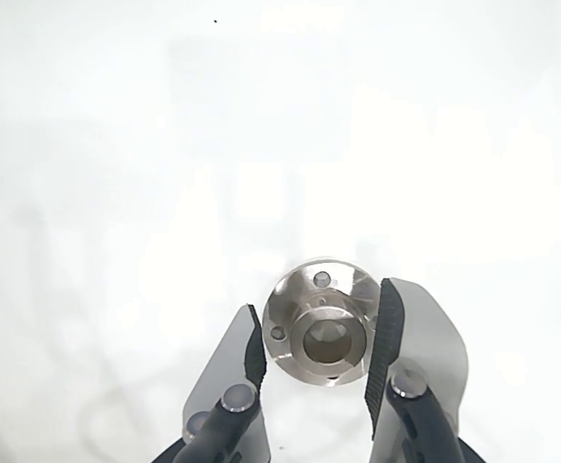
Question: Need the farther of the round silver metal flange at pixel x=321, y=345 and pixel x=471, y=415 from the camera.
Answer: Given the round silver metal flange at pixel x=321, y=345 and pixel x=471, y=415, the farther one from the lens is pixel x=471, y=415.

Question: Quick one: depth of pixel x=280, y=171?
Answer: The photo places pixel x=280, y=171 at a depth of 14.4 centimeters.

Question: How far away does pixel x=96, y=258 sit from the point where this was shot?
Answer: The depth at pixel x=96, y=258 is 15.9 centimeters.

Question: Distance of pixel x=96, y=258 relative to the round silver metal flange at pixel x=321, y=345?
Answer: The distance separating the round silver metal flange at pixel x=321, y=345 and pixel x=96, y=258 is roughly 10.4 centimeters.

Question: how far is it pixel x=280, y=171 to pixel x=252, y=254
Answer: The real-world distance between pixel x=280, y=171 and pixel x=252, y=254 is approximately 3.6 centimeters.

